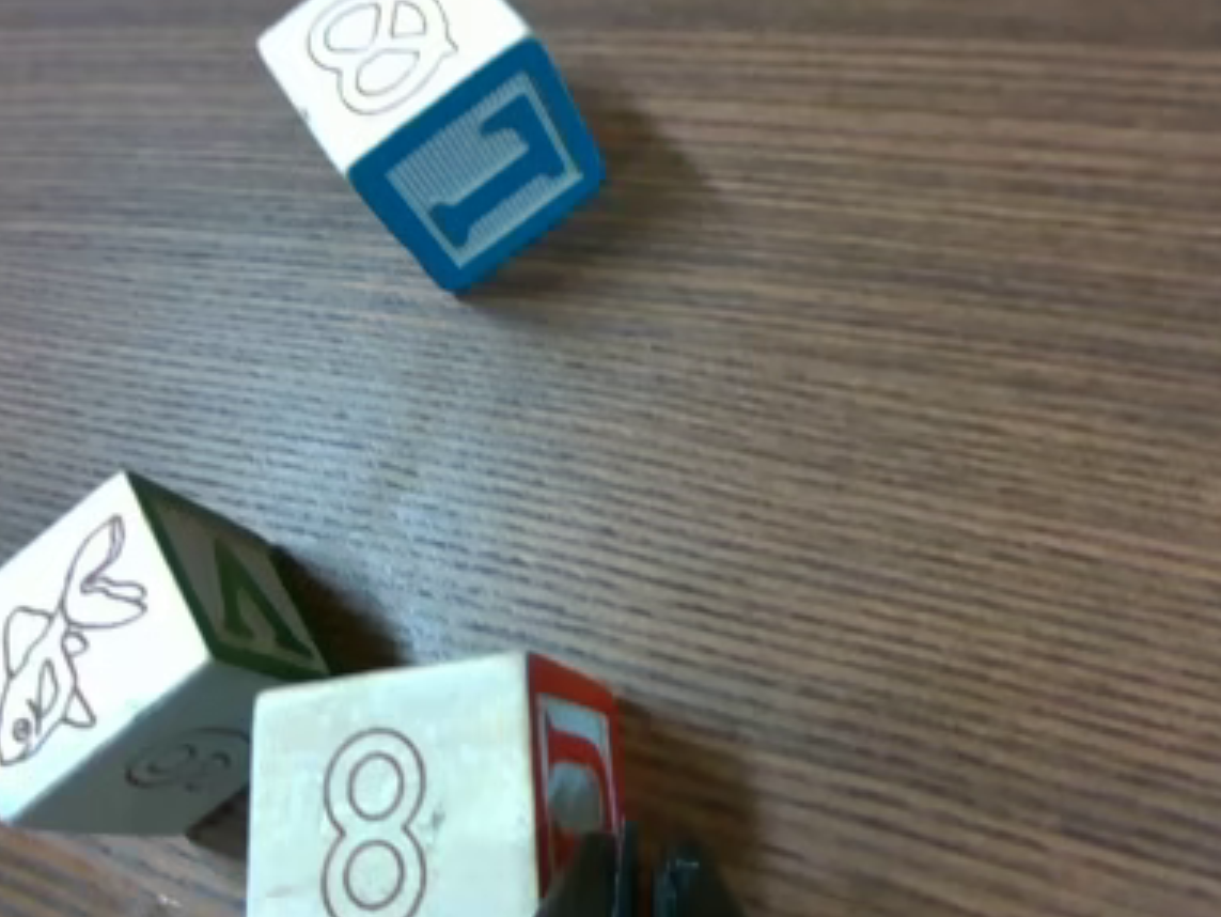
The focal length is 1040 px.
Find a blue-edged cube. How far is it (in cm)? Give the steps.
Position in the image: (405, 56)
Endpoints: (347, 175), (530, 34)
Span in pixels = √((530 - 347)² + (175 - 34)²) = 231 px
Actual span ≈ 2.8 cm
Depth = focal length · actual span / span in pixels = 1040 · 2.8 / 231 = 12.6 cm
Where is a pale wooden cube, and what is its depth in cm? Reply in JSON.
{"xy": [126, 633], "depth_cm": 11.4}
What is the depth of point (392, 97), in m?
0.127
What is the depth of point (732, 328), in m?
0.139
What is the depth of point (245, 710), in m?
0.121
